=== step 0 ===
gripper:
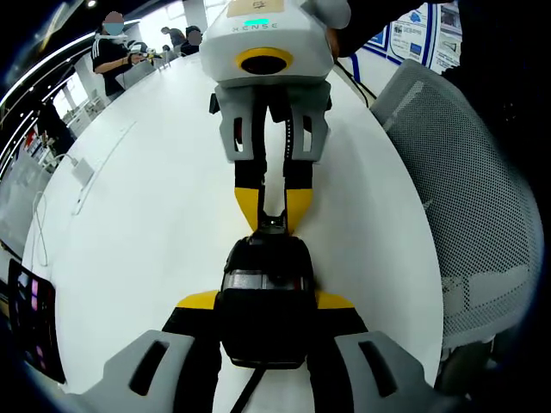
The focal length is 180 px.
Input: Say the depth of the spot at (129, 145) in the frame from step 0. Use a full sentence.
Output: Seen from the camera, the spot at (129, 145) in the frame from step 0 lies at a depth of 11.7 in.
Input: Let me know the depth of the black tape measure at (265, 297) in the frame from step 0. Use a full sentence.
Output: Measured from the camera, the black tape measure at (265, 297) in the frame from step 0 is 2.5 in away.
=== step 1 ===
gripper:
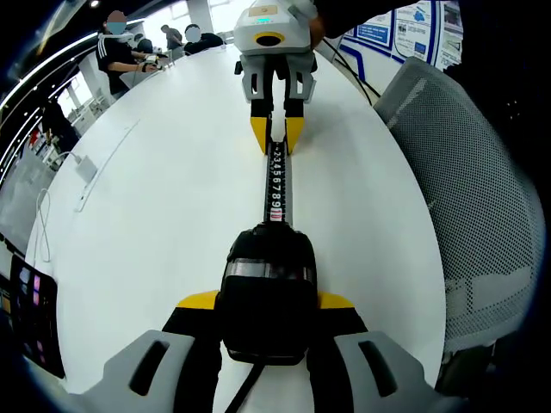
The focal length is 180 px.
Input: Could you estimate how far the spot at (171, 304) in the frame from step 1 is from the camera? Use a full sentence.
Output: The camera is separated from the spot at (171, 304) in the frame from step 1 by 5.7 in.
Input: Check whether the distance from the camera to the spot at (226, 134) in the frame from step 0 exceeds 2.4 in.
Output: yes
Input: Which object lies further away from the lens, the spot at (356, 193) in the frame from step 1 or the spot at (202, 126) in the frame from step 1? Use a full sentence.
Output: Of the spot at (356, 193) in the frame from step 1 and the spot at (202, 126) in the frame from step 1, the one farther from the camera is the spot at (202, 126) in the frame from step 1.
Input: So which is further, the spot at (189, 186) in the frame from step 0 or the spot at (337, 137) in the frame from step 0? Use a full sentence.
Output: Between the spot at (189, 186) in the frame from step 0 and the spot at (337, 137) in the frame from step 0, the greater distance from the camera belongs to the spot at (337, 137) in the frame from step 0.
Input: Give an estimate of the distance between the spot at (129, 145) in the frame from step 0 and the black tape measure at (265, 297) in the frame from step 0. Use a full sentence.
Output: The real-world distance between the spot at (129, 145) in the frame from step 0 and the black tape measure at (265, 297) in the frame from step 0 is approximately 16.8 in.
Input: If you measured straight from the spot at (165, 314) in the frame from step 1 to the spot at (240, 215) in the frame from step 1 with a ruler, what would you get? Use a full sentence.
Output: Measured point to point, the spot at (165, 314) in the frame from step 1 and the spot at (240, 215) in the frame from step 1 are 5.4 in apart.
